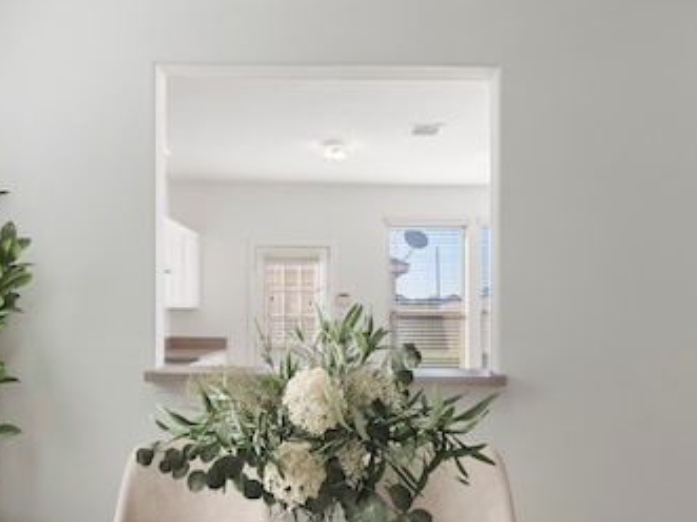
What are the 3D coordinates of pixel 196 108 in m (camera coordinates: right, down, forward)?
(-0.95, -0.95, 5.35)

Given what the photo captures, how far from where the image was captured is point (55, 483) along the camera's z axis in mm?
3304

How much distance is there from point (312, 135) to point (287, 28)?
2696 millimetres

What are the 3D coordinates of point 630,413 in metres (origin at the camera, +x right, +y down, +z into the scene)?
(1.14, 0.62, 3.40)

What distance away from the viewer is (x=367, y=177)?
26.3ft

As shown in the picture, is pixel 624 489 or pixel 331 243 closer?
pixel 624 489

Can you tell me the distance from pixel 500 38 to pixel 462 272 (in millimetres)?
5279

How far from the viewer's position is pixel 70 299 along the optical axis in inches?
132

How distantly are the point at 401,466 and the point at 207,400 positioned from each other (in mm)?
375

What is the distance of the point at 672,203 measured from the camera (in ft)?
11.3

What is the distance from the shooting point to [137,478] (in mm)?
2300

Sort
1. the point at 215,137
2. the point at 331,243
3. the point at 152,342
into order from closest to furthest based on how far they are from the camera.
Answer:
1. the point at 152,342
2. the point at 215,137
3. the point at 331,243

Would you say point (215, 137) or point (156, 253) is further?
point (215, 137)

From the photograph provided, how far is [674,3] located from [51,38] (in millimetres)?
2519

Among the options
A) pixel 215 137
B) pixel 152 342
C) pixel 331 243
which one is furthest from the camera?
pixel 331 243

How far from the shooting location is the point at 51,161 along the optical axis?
3.38 meters

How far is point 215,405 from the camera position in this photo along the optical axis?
1535mm

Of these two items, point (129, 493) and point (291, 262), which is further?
point (291, 262)

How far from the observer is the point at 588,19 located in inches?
138

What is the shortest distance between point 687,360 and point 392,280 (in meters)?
5.18

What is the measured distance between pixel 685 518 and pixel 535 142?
64.8 inches

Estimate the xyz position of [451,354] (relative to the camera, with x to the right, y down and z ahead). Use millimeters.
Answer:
(1063, 972, 8664)

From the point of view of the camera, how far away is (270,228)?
838 centimetres
